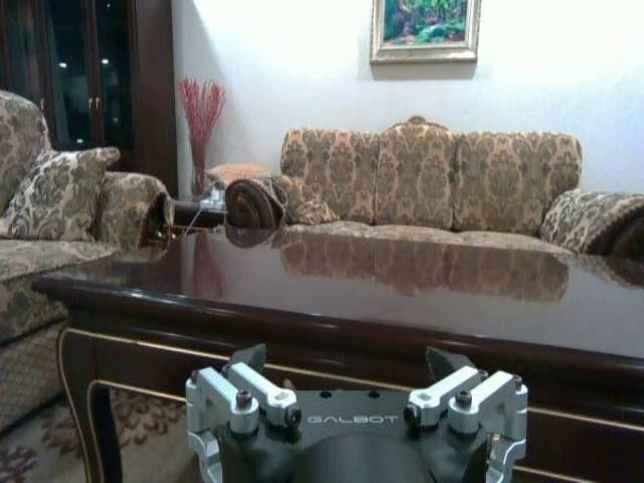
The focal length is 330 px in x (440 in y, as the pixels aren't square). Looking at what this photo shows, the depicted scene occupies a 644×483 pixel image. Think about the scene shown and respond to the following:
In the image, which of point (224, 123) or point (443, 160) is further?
point (224, 123)

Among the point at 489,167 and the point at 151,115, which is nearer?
the point at 489,167

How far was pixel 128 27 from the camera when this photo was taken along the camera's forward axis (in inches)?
104.21

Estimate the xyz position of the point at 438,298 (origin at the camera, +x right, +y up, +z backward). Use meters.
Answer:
(0.254, -0.083, -0.731)

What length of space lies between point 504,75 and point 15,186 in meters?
3.05

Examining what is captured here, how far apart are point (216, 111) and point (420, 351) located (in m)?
2.83

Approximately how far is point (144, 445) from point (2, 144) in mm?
1340

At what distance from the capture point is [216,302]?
671mm

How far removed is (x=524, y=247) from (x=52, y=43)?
3.87m

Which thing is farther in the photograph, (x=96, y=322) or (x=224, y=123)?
(x=224, y=123)

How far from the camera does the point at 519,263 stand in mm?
1023

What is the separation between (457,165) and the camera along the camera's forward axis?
2.27 meters

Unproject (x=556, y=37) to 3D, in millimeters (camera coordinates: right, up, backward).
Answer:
(1652, 1127, -2298)

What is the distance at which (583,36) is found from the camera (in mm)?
2260

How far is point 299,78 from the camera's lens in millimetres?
2790

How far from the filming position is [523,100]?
239.5cm

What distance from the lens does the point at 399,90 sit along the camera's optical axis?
2600 millimetres

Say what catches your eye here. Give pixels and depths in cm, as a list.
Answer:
- table [403,293]: 75.2 cm
